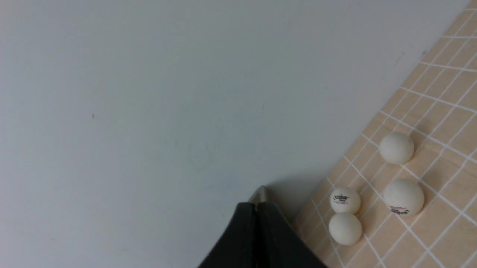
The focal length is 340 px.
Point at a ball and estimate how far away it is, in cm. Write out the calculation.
Location: (345, 229)
Opposite edges: (328, 229), (361, 229)
Size in the image = 361 − 328 = 33 px
Real size ≈ 3.9 cm
Distance = focal length × real size / size in the image = 340 × 3.9 / 33 = 40.2 cm
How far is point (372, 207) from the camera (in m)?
0.442
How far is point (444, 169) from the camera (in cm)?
36.6
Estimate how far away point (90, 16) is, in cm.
52.2
